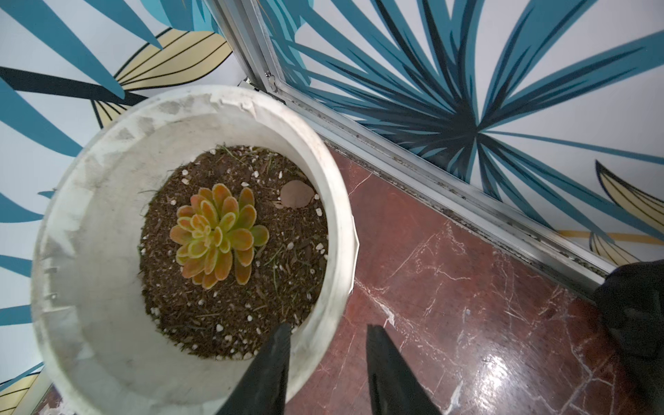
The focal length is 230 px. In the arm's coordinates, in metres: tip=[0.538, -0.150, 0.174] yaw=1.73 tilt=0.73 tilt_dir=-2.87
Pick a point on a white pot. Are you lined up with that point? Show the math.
White pot: at (118, 369)
Where the gripper would land if lowered straight down: (330, 331)
Gap right in the image ≈ -0.112 m
Gap up in the image ≈ -0.023 m
Image right, in the arm's axes = (cos(yaw), sin(yaw)) = (cos(1.73), sin(1.73)) = (-0.159, 0.987)
Image up, in the arm's axes = (-sin(yaw), cos(yaw)) = (-0.987, -0.159)
Move = gap right · image right + gap up · image up = -0.112 · (-0.159, 0.987) + (-0.023) · (-0.987, -0.159) = (0.041, -0.107) m
New position = tip + move = (0.538, -0.150) + (0.041, -0.107) = (0.579, -0.257) m
Distance to move = √(0.041² + (-0.107)²) = 0.115 m
Lined up (within 0.02 m)? 0.115 ≥ 0.02, so no
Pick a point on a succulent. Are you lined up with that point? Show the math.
Succulent: at (215, 228)
Where the gripper would land if lowered straight down: (330, 331)
Gap right in the image ≈ -0.070 m
Gap up in the image ≈ 0.047 m
Image right, in the arm's axes = (cos(yaw), sin(yaw)) = (cos(1.73), sin(1.73)) = (-0.159, 0.987)
Image up, in the arm's axes = (-sin(yaw), cos(yaw)) = (-0.987, -0.159)
Move = gap right · image right + gap up · image up = -0.070 · (-0.159, 0.987) + 0.047 · (-0.987, -0.159) = (-0.035, -0.077) m
New position = tip + move = (0.538, -0.150) + (-0.035, -0.077) = (0.503, -0.227) m
Distance to move = √((-0.035)² + (-0.077)²) = 0.085 m
Lined up (within 0.02 m)? 0.085 ≥ 0.02, so no
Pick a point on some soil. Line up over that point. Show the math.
Soil: at (220, 322)
Where the gripper would land if lowered straight down: (330, 331)
Gap right in the image ≈ -0.076 m
Gap up in the image ≈ -0.006 m, after correcting for the viewing angle (in raw pixels, the point is above the landing spot)
Image right, in the arm's axes = (cos(yaw), sin(yaw)) = (cos(1.73), sin(1.73)) = (-0.159, 0.987)
Image up, in the arm's axes = (-sin(yaw), cos(yaw)) = (-0.987, -0.159)
Move = gap right · image right + gap up · image up = -0.076 · (-0.159, 0.987) + (-0.006) · (-0.987, -0.159) = (0.018, -0.074) m
New position = tip + move = (0.538, -0.150) + (0.018, -0.074) = (0.556, -0.224) m
Distance to move = √(0.018² + (-0.074)²) = 0.076 m
Lined up before the move (within 0.02 m)? 0.076 ≥ 0.02, so no
